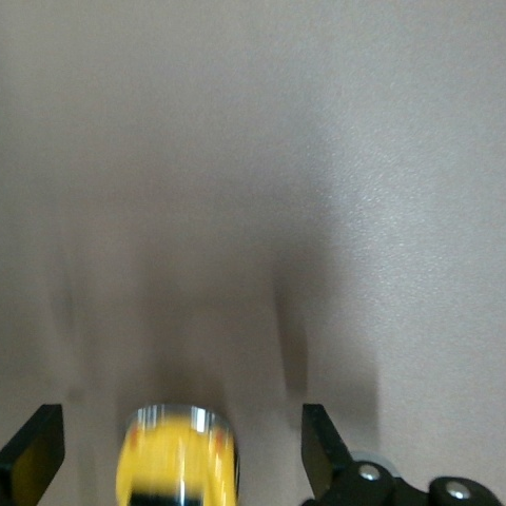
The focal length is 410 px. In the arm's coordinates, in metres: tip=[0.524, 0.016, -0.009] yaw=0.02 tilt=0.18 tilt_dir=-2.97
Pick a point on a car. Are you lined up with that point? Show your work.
Car: pixel (176, 468)
Where the gripper would land: (183, 412)
Error right in the picture ≈ 0.005 m
Error up in the picture ≈ -0.002 m
Picture right, in the arm's axes = (cos(yaw), sin(yaw)) = (cos(0.02), sin(0.02)) = (1.000, 0.020)
Picture up, in the arm's axes = (-sin(yaw), cos(yaw)) = (-0.020, 1.000)
Move = error right × picture right + error up × picture up = 0.005 × (1.000, 0.020) + (-0.002) × (-0.020, 1.000) = (0.005, -0.002) m
New position = tip + move = (0.524, 0.016) + (0.005, -0.002) = (0.529, 0.014) m
Distance to move = √(0.005² + (-0.002)²) = 0.005 m
Lined up (within 0.02 m)? 0.005 < 0.02, so yes
